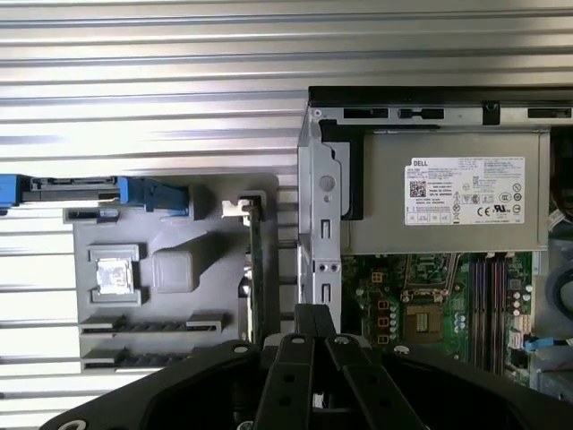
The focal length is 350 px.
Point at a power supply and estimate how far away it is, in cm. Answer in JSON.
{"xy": [448, 192], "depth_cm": 22.3}
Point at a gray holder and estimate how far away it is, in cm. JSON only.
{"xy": [207, 296], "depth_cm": 37.2}
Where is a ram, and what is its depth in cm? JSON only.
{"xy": [478, 313], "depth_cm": 36.8}
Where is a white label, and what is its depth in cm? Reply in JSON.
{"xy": [466, 190], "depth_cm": 22.3}
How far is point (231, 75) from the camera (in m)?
0.370
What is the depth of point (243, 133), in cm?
37.3
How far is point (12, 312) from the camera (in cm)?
38.0
